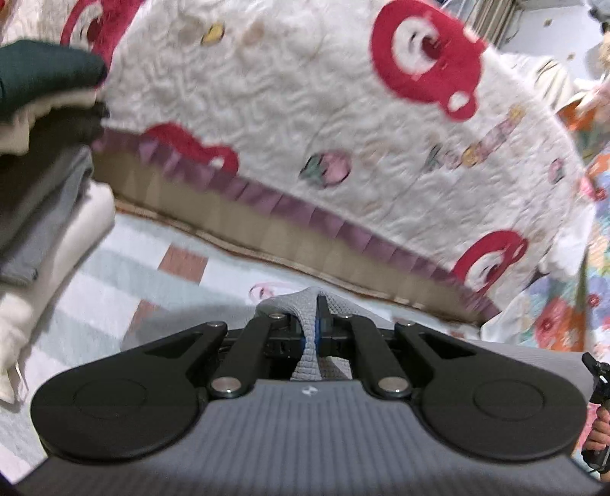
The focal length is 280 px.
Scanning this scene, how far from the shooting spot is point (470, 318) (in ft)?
2.20

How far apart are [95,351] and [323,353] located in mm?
288

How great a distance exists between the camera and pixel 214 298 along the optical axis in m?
0.39

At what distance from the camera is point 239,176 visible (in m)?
0.44

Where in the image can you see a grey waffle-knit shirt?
(311, 356)

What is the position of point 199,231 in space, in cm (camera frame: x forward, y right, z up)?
(48.8, -19.5, 1.4)

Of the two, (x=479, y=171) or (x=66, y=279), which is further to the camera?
(x=479, y=171)

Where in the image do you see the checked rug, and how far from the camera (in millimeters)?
(126, 282), 329 millimeters

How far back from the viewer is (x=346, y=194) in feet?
1.54

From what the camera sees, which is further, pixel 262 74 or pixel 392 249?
pixel 392 249

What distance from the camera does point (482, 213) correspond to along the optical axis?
19.69 inches

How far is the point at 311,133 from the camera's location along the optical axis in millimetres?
416

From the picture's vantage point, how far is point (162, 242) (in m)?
0.42

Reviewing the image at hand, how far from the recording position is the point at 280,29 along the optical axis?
0.34 meters

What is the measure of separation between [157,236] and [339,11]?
46.3cm

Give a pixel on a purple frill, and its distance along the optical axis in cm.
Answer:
(343, 225), 49.7 cm

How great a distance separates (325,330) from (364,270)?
18.45 inches

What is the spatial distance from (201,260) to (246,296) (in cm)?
9.4

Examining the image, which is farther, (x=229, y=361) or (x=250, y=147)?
(x=250, y=147)

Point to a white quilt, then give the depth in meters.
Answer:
(343, 126), 0.413 meters

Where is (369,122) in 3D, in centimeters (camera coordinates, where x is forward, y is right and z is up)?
(41.1, 9.4, 18.2)

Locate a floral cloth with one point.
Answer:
(572, 298)
